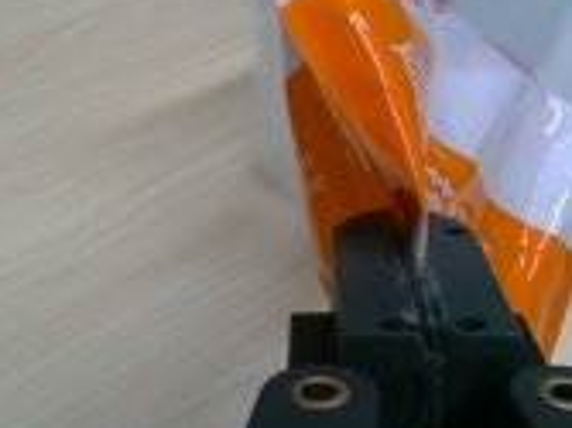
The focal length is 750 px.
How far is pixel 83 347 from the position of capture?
0.28 meters

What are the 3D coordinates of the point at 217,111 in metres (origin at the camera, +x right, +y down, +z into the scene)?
(-0.035, -0.054, 0.394)

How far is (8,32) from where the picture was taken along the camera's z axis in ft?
1.39

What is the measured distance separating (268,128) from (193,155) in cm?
4.4

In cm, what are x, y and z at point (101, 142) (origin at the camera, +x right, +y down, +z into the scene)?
(-8.9, -3.5, 36.6)

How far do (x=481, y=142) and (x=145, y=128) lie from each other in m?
0.25

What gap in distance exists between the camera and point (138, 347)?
11.27 inches

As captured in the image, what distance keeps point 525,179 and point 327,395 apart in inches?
3.77

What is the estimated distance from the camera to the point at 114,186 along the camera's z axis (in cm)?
34.6

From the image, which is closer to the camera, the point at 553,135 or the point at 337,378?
the point at 337,378

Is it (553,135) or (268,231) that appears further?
(268,231)

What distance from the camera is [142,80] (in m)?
0.41

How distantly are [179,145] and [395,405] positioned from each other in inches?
11.92

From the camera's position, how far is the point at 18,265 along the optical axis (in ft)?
1.01

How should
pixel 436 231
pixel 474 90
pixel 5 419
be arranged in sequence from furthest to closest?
pixel 5 419 > pixel 474 90 > pixel 436 231

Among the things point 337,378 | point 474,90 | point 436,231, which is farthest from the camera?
point 474,90

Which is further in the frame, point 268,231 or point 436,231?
point 268,231

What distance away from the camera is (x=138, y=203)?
0.34 meters

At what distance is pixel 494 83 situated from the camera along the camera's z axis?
0.503ft

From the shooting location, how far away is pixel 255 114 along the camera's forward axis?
0.40m

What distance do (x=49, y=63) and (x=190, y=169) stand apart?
11.1 centimetres

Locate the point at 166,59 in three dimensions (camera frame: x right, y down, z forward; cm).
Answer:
(-6.6, -8.6, 42.3)

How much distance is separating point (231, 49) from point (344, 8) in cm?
33.6
